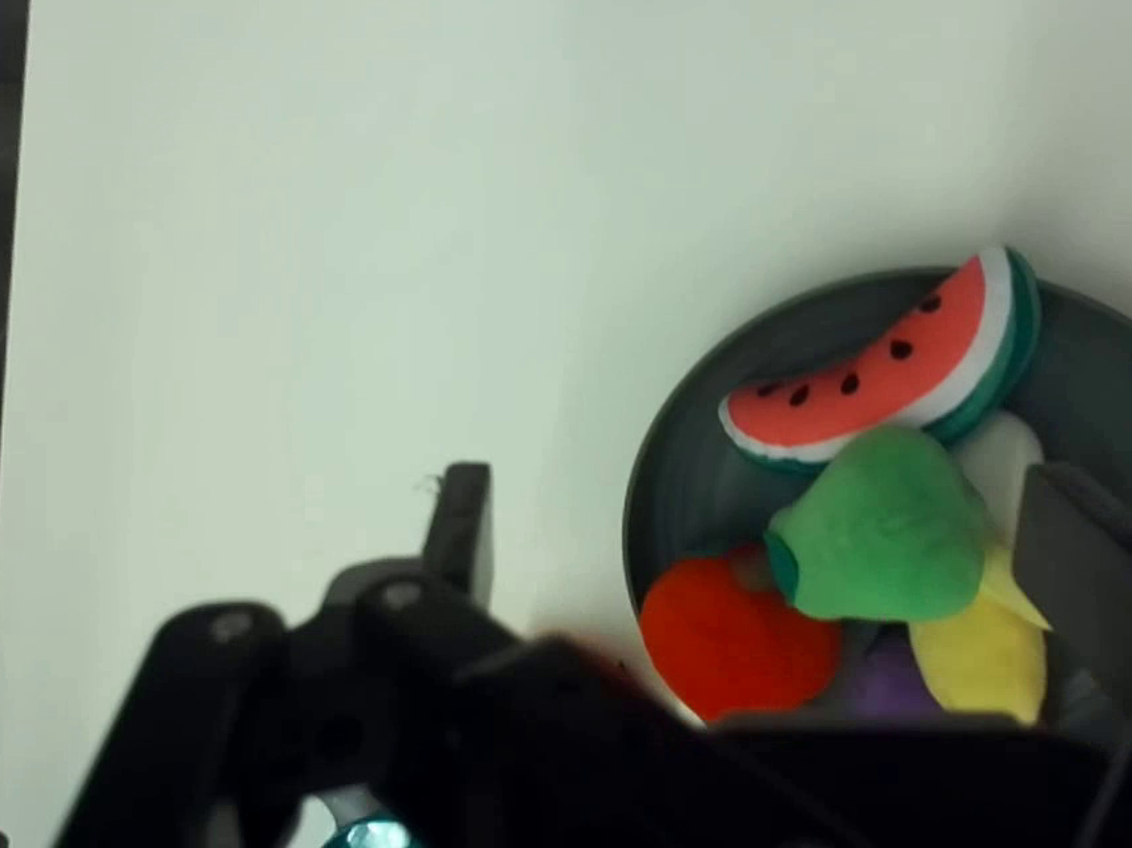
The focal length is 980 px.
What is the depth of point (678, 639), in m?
0.406
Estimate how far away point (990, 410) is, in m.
0.359
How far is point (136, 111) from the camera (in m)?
0.479
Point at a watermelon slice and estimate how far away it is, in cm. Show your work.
Position in the image: (939, 370)
Endpoints: (763, 460), (1037, 306)
Apparent size = sqrt((1037 - 763)^2 + (460 - 306)^2) = 314 px
Physical size ≈ 11.7 cm
Depth = focal length * physical size / apparent size = 980 * 11.7 / 314 = 36.5 cm
